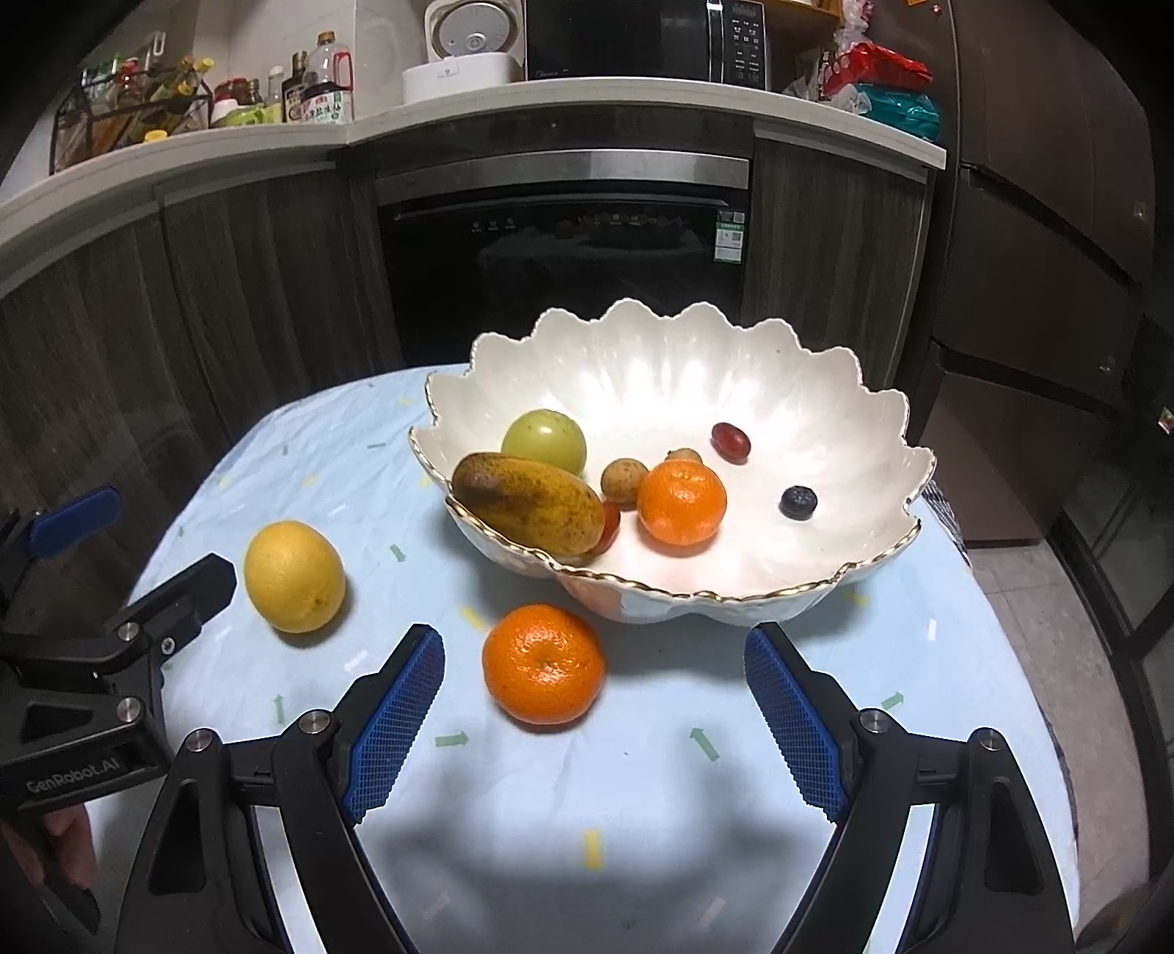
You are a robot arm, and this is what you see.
Quick check: the orange near (x=544, y=664) wider than 2 cm? Reply YES or NO.
Answer:
YES.
Depth to the light blue cloth near (x=605, y=833), please. Report lengths in cm.
Answer:
~13.1 cm.
how far is it the orange near (x=544, y=664) to the mango near (x=532, y=501)
Report lengths in cm.
Answer:
~6.0 cm.
